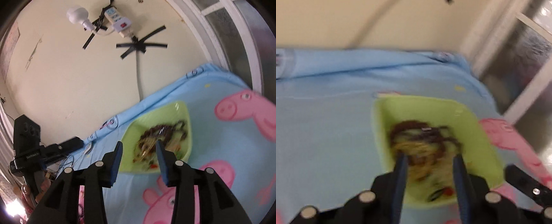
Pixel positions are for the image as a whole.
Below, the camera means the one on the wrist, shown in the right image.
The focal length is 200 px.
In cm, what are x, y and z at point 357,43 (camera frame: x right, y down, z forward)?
(-12.0, -14.4, 38.7)

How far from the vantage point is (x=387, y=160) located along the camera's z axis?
211 millimetres

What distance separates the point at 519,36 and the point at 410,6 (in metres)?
0.350

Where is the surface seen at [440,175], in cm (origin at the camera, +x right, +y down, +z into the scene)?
(3.7, 9.1, 27.1)

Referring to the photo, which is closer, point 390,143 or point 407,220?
point 407,220

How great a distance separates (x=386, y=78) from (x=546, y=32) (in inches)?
18.22

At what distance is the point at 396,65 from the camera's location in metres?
0.438

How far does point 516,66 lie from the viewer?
53.9cm

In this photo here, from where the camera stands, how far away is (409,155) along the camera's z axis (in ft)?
0.882

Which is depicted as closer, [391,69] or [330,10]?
[330,10]

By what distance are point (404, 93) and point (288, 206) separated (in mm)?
298

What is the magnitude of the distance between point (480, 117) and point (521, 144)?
12.3cm

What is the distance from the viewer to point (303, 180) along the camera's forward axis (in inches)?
7.91

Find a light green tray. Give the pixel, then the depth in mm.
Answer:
(477, 136), 312 mm

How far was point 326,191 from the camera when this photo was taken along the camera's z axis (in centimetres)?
20.4

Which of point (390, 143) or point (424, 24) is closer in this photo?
point (390, 143)

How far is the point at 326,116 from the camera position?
0.283 meters

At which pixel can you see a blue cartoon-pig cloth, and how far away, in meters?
[283,136], 0.227 meters

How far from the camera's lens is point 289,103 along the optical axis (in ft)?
0.881
